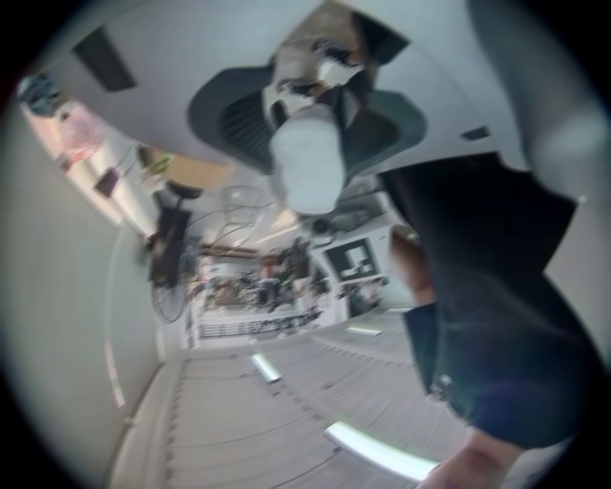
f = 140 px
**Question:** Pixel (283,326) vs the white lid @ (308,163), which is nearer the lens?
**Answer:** The white lid @ (308,163).

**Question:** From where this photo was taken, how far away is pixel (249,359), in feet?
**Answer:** 9.3 feet.

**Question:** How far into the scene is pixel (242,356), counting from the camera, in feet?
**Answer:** 9.7 feet.

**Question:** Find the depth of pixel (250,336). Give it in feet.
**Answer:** 14.4 feet.

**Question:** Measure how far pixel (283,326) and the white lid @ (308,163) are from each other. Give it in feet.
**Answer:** 18.6 feet.

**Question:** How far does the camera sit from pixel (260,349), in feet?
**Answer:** 11.1 feet.

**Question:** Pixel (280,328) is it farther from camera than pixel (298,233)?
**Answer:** Yes.

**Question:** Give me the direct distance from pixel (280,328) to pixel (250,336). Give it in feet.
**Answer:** 3.6 feet.

